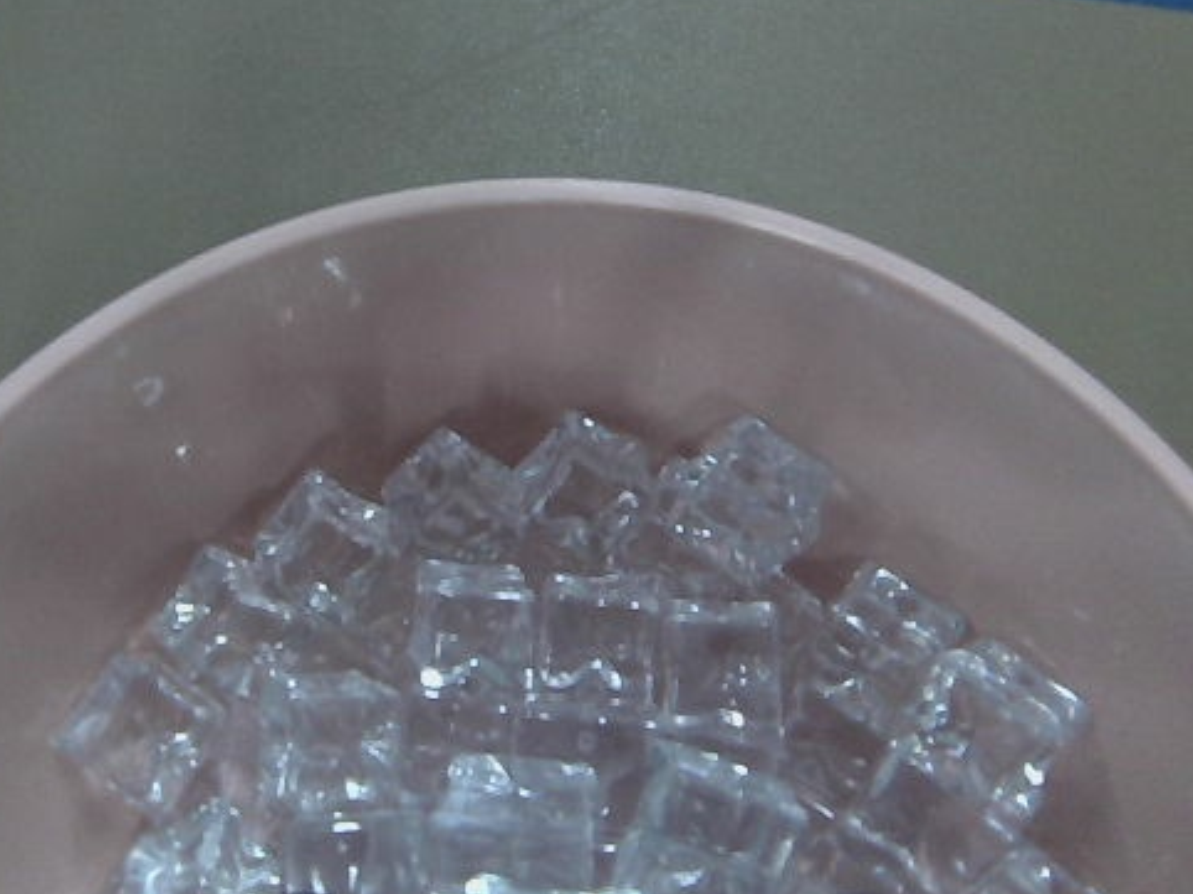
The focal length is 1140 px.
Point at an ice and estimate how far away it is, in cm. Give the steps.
Location: (137, 734)
Endpoints: (84, 693), (197, 769)
Apparent size = √((197 − 84)² + (769 − 693)²) = 136 px
True size ≈ 2.3 cm
Depth = focal length × true size ÷ apparent size = 1140 × 2.3 ÷ 136 = 19.3 cm
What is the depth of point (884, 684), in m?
0.19
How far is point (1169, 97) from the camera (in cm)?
26.3
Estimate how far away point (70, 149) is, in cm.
25.3
